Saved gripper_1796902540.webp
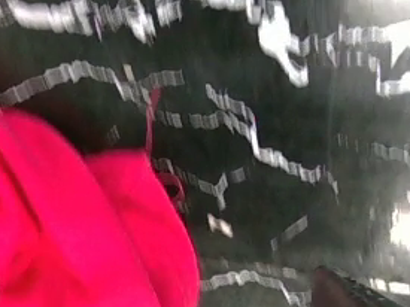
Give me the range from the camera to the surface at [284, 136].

The camera is 18.3 centimeters from the surface at [284, 136].

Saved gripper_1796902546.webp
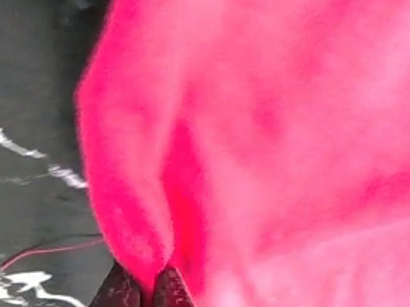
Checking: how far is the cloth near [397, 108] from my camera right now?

About 12.4 centimeters.

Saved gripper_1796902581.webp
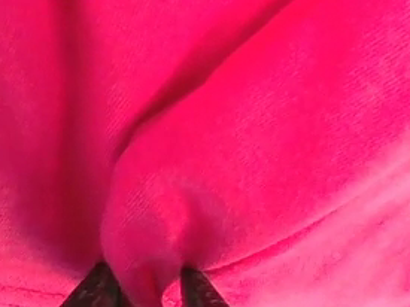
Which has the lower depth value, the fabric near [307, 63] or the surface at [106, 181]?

The fabric near [307, 63] is in front.

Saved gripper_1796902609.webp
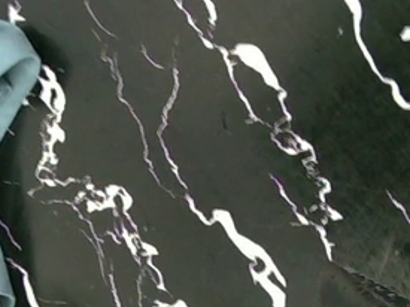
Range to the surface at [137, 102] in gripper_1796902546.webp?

I'd estimate 11.8 centimeters.

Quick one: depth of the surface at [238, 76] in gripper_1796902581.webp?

I'd say 9.6 centimeters.

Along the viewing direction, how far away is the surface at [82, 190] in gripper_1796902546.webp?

Somewhere near 13.2 centimeters.

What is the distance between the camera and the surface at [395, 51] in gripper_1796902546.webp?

Around 11.7 centimeters.

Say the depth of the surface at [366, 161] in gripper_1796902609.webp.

22.9 centimeters or so.

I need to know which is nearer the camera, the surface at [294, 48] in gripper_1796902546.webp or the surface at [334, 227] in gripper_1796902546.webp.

The surface at [294, 48] in gripper_1796902546.webp, it seems.

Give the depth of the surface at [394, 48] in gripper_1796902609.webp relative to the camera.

It's roughly 22.2 centimeters from the lens.

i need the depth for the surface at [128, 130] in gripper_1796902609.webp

The surface at [128, 130] in gripper_1796902609.webp sits about 29.2 centimeters away.

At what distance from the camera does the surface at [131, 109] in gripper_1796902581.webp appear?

Looks like 10.3 centimeters.

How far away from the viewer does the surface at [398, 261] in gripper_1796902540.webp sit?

Close to 18.7 centimeters.

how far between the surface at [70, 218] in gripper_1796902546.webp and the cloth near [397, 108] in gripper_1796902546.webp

Estimated: 7.7 centimeters.

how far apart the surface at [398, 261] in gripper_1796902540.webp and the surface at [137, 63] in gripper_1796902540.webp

Just about 10.4 centimeters.

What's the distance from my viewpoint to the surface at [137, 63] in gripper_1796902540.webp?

That's 18.4 centimeters.

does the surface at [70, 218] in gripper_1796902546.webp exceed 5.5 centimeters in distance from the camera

Yep

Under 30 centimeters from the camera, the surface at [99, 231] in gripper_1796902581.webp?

Yep

